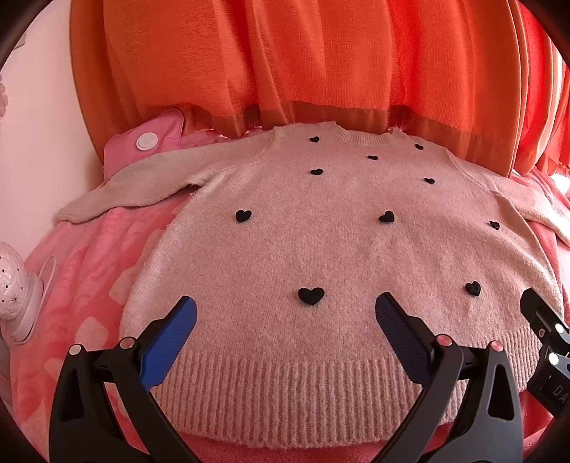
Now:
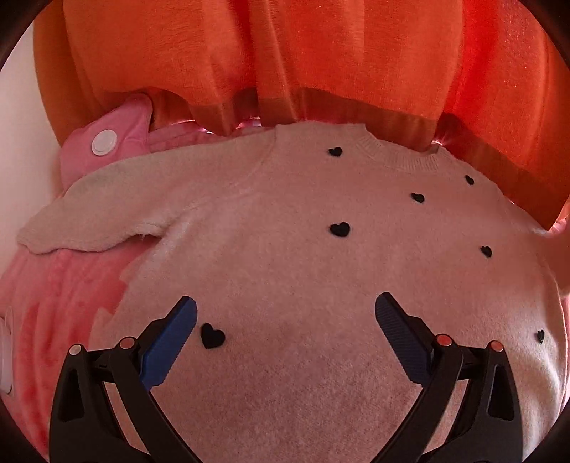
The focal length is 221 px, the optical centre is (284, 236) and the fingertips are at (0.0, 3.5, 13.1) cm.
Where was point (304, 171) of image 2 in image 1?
[294, 152]
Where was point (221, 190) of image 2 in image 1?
[241, 162]
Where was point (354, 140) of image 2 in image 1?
[327, 131]
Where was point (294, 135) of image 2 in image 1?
[286, 132]
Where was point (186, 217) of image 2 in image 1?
[220, 173]
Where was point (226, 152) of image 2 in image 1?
[241, 145]
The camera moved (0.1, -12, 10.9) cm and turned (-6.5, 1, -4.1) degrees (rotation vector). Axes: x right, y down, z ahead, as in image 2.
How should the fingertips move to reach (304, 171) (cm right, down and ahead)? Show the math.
Same point in image 1: (294, 152)
Lens distortion: too large to triangulate
Depth ≈ 25.1 cm
Right of the camera ≈ 2.4 cm
Down from the camera ≈ -7.6 cm
From the fingertips = (right, down, depth) − fingertips = (2.4, -7.6, 25.1) − (0.0, 3.5, 13.1) = (2.4, -11.1, 12.0) cm
Between the fingers? no
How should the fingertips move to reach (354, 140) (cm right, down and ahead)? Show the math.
Same point in image 1: (327, 131)
Lens distortion: too large to triangulate
Depth ≈ 28.4 cm
Right of the camera ≈ 10.0 cm
Down from the camera ≈ -13.7 cm
From the fingertips = (right, down, depth) − fingertips = (10.0, -13.7, 28.4) − (0.0, 3.5, 13.1) = (10.0, -17.2, 15.3) cm
Between the fingers? no
